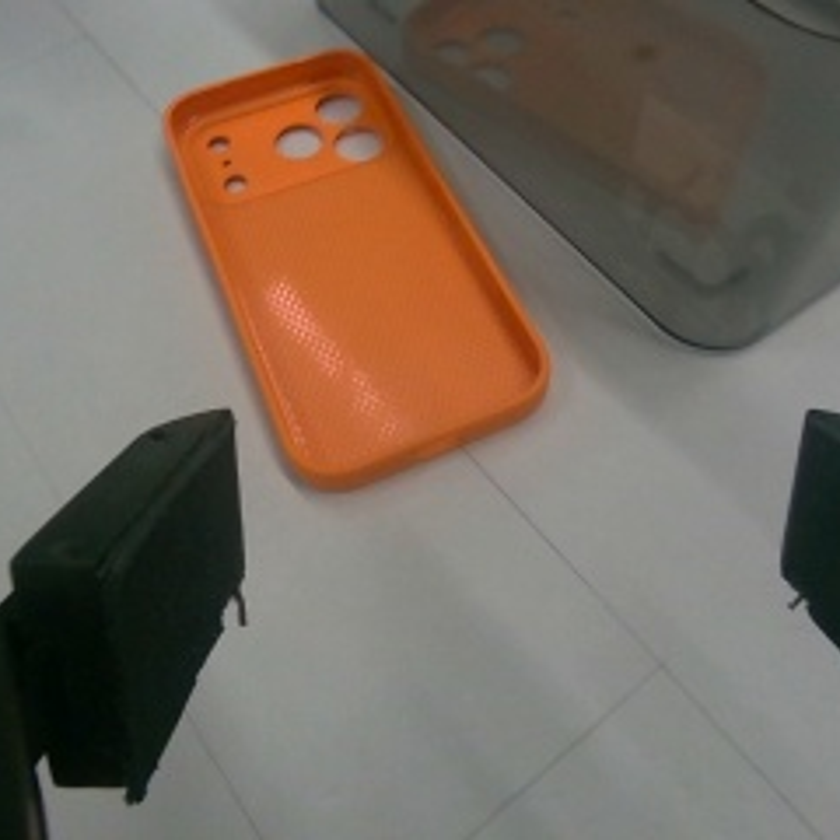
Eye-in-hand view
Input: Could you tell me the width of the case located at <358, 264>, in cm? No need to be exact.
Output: ~8 cm
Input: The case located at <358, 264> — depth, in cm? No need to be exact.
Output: ~23 cm
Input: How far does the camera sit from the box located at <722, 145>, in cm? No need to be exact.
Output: ~16 cm
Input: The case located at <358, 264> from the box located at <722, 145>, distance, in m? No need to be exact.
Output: ~0.11 m
